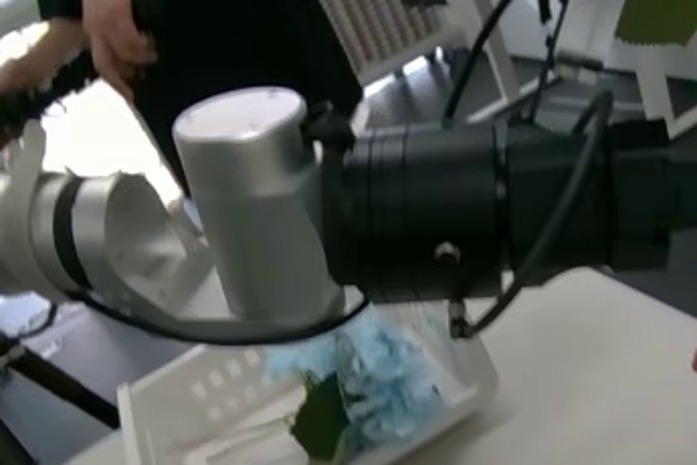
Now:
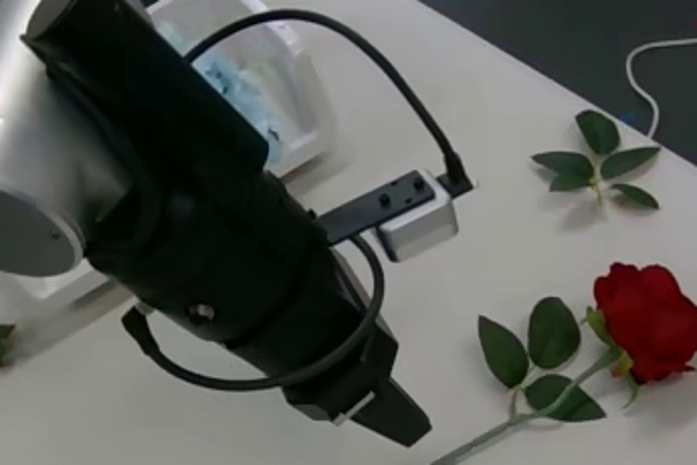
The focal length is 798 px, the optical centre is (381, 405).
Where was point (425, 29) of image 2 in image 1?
[576, 284]
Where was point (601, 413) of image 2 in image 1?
out of view
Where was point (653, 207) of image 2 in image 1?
out of view
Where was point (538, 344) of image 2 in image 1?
out of view
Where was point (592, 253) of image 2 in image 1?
out of view
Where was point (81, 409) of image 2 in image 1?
out of view
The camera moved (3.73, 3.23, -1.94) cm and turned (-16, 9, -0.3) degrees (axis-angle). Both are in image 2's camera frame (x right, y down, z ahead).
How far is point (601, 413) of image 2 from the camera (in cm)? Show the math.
In image 1: out of view, so can't triangulate
Depth by eye ≈ 56.3 cm
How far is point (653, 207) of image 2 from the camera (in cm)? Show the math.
In image 1: out of view, so can't triangulate
Depth by eye ≈ 65.8 cm
